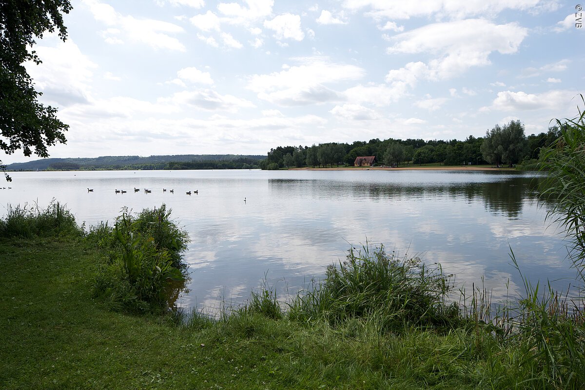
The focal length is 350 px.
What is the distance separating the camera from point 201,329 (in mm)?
6809

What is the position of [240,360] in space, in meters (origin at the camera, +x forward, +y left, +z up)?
(5.54, 0.82, -2.58)

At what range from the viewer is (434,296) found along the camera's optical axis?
27.0 feet

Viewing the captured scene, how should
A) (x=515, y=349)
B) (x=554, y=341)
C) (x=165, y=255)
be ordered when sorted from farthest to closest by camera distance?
(x=165, y=255)
(x=515, y=349)
(x=554, y=341)

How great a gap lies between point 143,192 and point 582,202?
50855 mm

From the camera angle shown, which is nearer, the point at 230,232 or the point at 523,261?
the point at 523,261

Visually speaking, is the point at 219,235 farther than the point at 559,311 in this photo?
Yes

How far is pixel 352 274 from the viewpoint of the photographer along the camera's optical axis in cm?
881

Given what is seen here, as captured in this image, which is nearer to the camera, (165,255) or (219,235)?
(165,255)

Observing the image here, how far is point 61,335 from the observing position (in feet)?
20.0

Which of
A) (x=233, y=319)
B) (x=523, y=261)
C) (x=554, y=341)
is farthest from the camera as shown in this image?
(x=523, y=261)

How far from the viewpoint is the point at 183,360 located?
5508 millimetres

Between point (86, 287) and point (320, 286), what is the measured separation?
593cm

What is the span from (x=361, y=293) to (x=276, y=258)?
6.95 m

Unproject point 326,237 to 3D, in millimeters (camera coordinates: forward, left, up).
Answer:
(18344, -1777, -2205)

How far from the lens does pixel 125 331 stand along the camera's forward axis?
21.4ft

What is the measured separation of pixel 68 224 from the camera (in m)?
16.9

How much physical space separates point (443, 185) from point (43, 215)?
153 ft

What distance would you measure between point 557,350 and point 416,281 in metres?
3.66

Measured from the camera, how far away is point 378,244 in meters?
15.6

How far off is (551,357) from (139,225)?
44.2ft

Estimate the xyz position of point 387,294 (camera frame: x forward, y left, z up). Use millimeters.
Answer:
(7762, -2085, -2181)

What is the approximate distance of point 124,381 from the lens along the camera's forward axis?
482 centimetres
